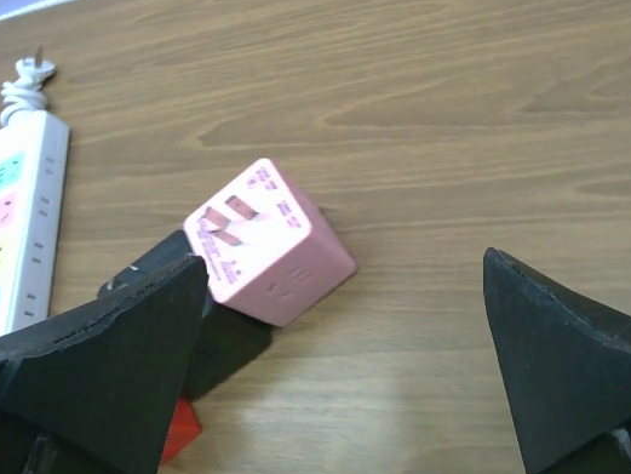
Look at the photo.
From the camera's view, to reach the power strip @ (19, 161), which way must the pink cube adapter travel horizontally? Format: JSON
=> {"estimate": "left"}
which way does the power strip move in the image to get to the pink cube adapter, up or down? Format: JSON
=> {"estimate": "down"}
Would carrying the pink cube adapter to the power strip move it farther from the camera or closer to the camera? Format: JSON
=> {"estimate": "farther"}
